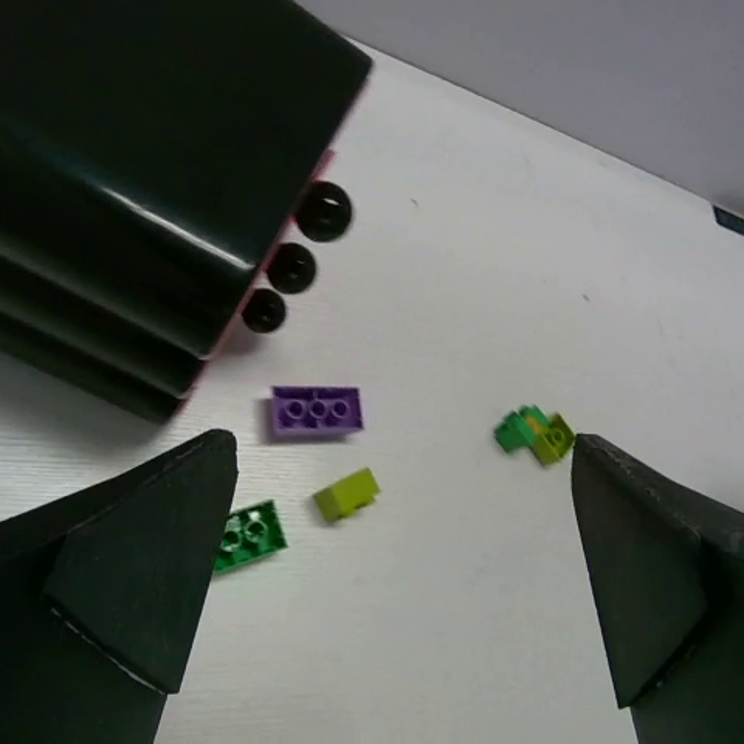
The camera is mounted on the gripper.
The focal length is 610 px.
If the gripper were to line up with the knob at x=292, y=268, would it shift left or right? left
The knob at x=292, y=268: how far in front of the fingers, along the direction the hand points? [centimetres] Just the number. 18.5
